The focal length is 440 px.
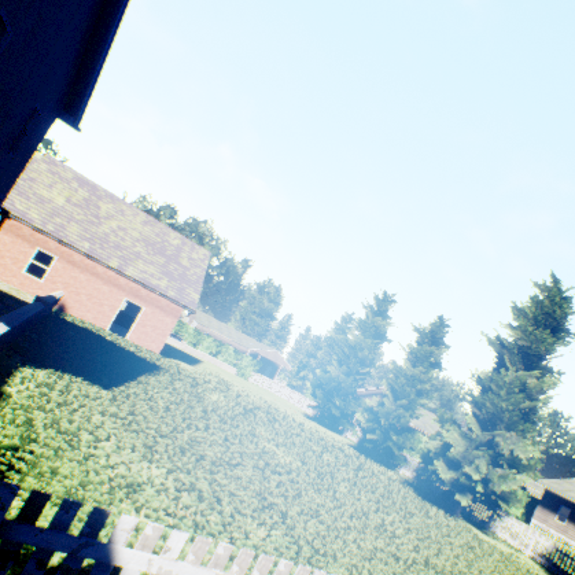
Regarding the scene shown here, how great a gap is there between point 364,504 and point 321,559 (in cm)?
641

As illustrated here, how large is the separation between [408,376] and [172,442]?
21.1m

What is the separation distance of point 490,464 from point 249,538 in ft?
59.3

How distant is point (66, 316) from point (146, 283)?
5.02 m

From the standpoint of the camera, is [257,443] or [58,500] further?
[257,443]

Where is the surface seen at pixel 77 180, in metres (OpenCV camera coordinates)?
(-12.90, -6.40, 29.89)

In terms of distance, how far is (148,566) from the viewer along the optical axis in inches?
117

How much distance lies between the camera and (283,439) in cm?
1798

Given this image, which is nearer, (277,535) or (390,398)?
(277,535)

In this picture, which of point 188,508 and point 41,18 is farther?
point 41,18

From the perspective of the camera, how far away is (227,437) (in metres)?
13.3

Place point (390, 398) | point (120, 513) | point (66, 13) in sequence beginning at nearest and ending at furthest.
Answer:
1. point (120, 513)
2. point (66, 13)
3. point (390, 398)

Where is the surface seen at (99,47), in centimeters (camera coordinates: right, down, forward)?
(-565, -723, 1508)

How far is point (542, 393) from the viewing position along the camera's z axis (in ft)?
67.3

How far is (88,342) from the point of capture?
61.8 ft

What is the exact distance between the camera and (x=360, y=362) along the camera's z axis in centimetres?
3519

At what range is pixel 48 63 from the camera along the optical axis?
1283cm

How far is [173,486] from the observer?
7637mm

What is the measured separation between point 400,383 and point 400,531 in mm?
15963

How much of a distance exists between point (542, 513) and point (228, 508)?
145ft

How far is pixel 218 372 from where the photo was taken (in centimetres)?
3586

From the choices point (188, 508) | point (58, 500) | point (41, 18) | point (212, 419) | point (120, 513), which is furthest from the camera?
point (212, 419)

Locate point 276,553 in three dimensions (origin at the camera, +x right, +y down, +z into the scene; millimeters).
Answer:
(-162, 4317, 6699)
